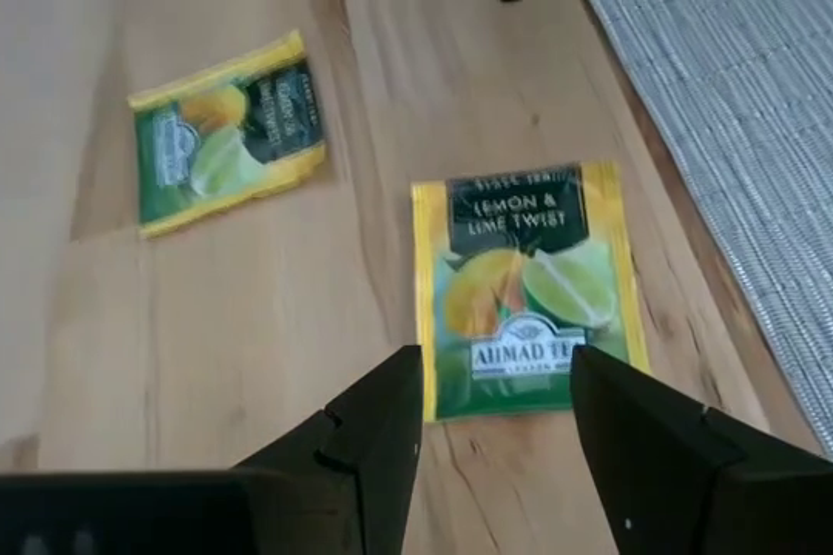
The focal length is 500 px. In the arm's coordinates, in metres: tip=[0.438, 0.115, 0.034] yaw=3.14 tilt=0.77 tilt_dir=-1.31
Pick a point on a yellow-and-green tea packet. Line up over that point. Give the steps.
Yellow-and-green tea packet: at (526, 293)
Where the gripper would land: (522, 385)
Gap right in the image ≈ 0.003 m
Gap up in the image ≈ 0.026 m
Image right, in the arm's axes = (cos(yaw), sin(yaw)) = (cos(3.14), sin(3.14)) = (-1.000, 0.002)
Image up, in the arm's axes = (-sin(yaw), cos(yaw)) = (-0.002, -1.000)
Move = gap right × image right + gap up × image up = 0.003 × (-1.000, 0.002) + 0.026 × (-0.002, -1.000) = (-0.003, -0.026) m
Goal = tip + move = (0.438, 0.115) + (-0.003, -0.026) = (0.435, 0.089) m
Length of the move = √((-0.003)² + (-0.026)²) = 0.026 m
Lined up already (within 0.02 m)? 0.026 ≥ 0.02, so no
